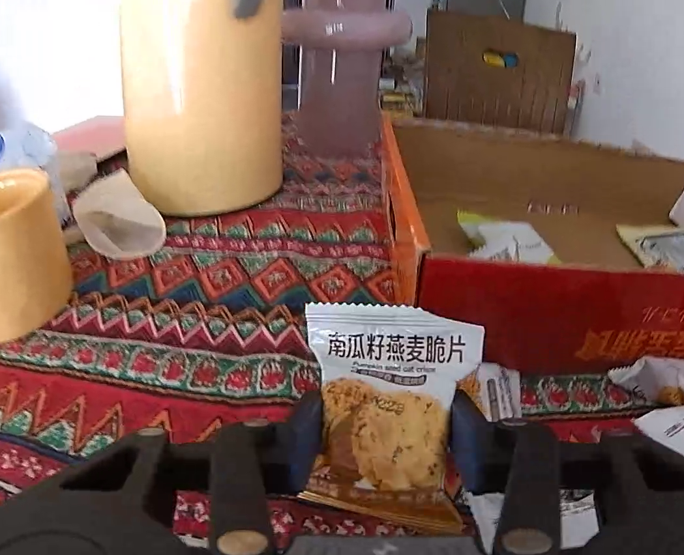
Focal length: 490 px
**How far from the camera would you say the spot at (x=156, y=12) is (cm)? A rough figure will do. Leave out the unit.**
30

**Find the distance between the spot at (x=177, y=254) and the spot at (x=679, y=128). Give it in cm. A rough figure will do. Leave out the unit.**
149

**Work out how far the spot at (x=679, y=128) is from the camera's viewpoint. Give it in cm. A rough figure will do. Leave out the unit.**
118

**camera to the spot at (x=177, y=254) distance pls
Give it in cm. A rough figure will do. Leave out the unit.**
33

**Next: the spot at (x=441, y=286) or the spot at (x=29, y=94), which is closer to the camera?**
spot at (x=441, y=286)

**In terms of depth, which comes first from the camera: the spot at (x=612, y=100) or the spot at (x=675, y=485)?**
spot at (x=675, y=485)

